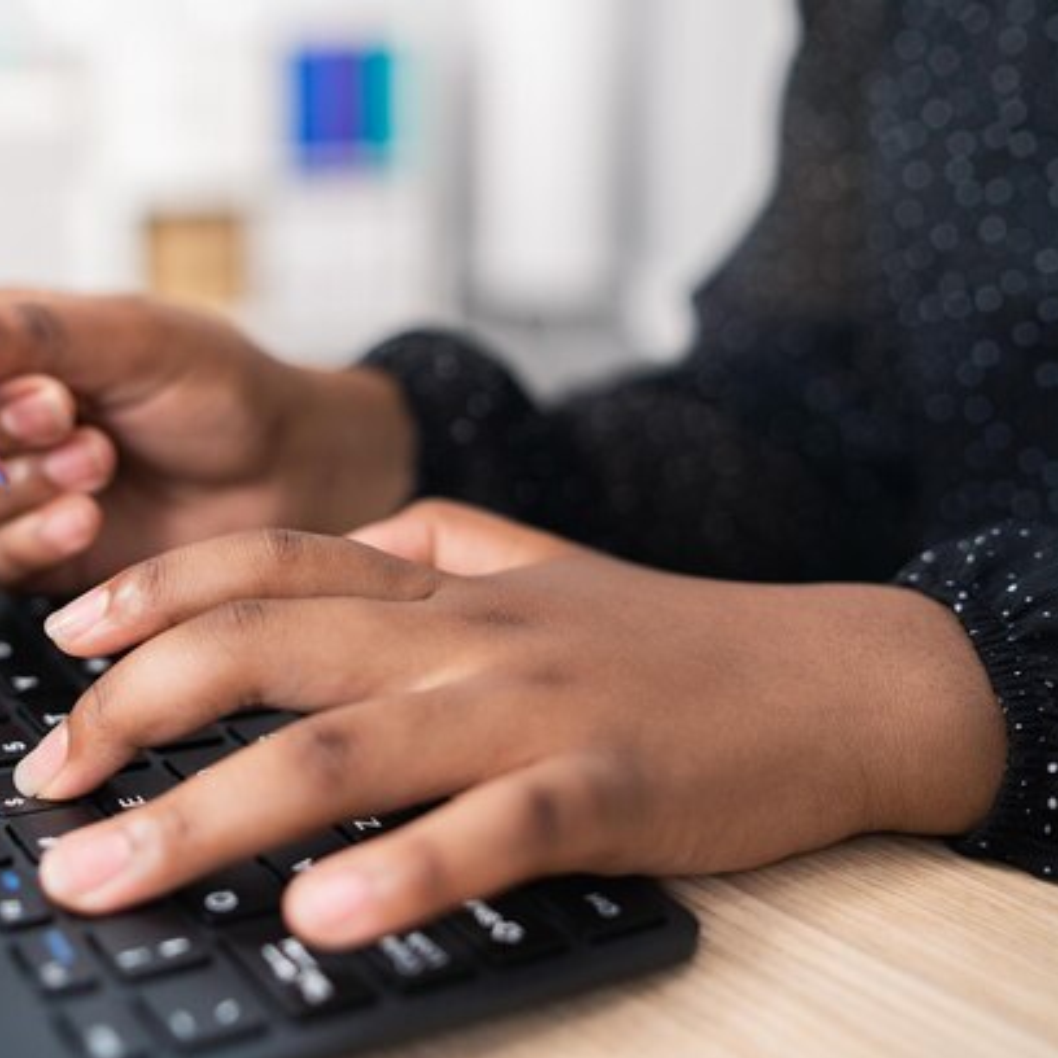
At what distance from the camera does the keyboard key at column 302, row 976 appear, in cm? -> Depth: 37.8 cm.
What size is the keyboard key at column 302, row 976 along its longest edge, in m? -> My estimate is 0.021 m.
